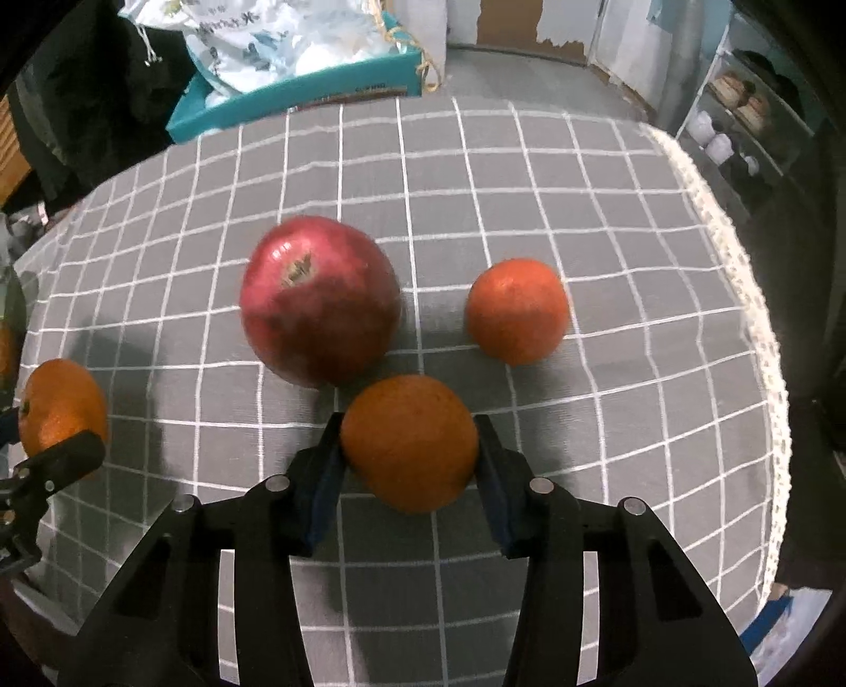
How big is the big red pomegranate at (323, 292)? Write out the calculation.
Real span ≈ 6.3 cm
Edge pixels: (291, 382), (348, 225)
Span in the image = sqrt((348 - 291)^2 + (382 - 225)^2) = 167 px
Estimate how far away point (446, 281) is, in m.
0.16
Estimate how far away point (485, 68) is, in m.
0.91
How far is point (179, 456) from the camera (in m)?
0.14
